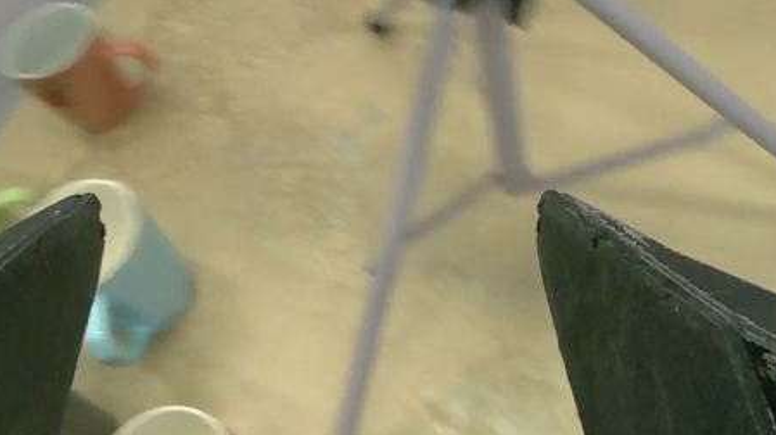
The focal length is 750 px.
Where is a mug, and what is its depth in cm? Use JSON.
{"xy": [57, 56], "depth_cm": 63.6}
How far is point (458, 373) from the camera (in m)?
0.47
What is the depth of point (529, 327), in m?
0.48
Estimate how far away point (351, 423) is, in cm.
42.8
